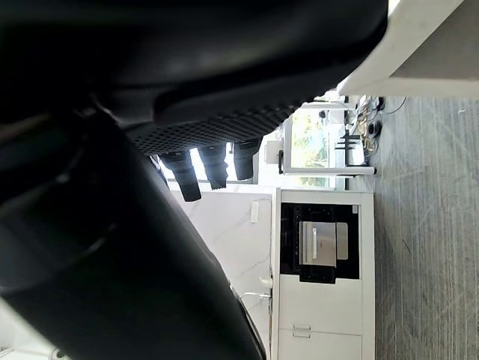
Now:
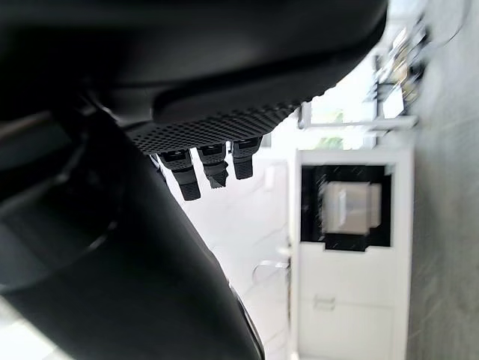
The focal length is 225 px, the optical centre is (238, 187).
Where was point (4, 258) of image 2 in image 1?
on the gripper
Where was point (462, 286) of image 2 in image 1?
[413, 314]
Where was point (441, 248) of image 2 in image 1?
[397, 280]
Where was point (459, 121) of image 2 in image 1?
[405, 176]
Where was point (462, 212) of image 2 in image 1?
[410, 250]
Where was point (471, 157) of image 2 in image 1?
[415, 205]
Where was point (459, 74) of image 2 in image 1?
[404, 139]
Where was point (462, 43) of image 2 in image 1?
[407, 115]
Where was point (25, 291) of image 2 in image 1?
on the gripper
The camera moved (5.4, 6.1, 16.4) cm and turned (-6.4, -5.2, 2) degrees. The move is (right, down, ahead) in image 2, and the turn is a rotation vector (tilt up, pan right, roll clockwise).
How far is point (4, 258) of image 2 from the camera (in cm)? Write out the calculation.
In image 1: it moves with the camera, so can't triangulate
Depth by eye ≈ 4.5 cm
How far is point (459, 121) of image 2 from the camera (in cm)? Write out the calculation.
In image 1: (405, 176)
Lens distortion: small
Corrected for the turn = (405, 176) rotated by (6.4, 5.2, -2) degrees = (441, 142)
Parallax in y = 142 - 121 = 21 px
Pixels from centre = 142 - 187 = -45 px
Depth = (focal length · move down - pixels from centre · move ahead) / parallax = (225 · 6.1 - (-45) · 16.4) / 21 = (1372.5 - (-738)) / 21 = 2110.5 / 21 = 100.5 cm
